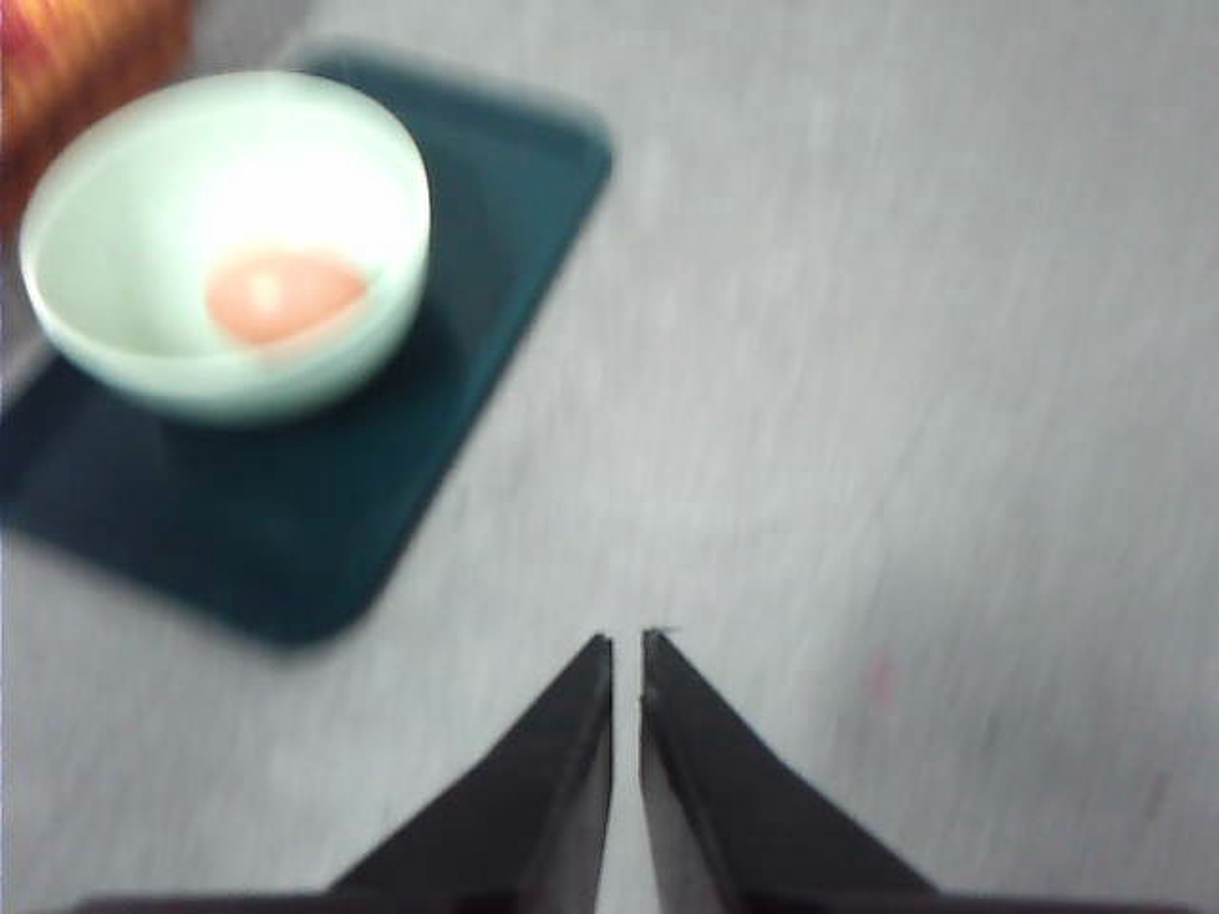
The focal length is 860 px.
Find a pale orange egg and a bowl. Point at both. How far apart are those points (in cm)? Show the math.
Pale orange egg: at (284, 294), depth: about 32.5 cm
Bowl: at (115, 307), depth: about 31.1 cm
Difference across the image: about 5.5 cm
Depth difference = 32.5 - 31.1 = 1.4 cm
Total distance = sqrt(difference across the image^2 + depth difference^2) = sqrt(5.5^2 + 1.4^2) = 5.7 cm
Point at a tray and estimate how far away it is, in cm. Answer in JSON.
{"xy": [284, 515], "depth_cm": 30.9}
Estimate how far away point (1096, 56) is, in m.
0.467
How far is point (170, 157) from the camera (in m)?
0.327
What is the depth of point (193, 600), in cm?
28.8
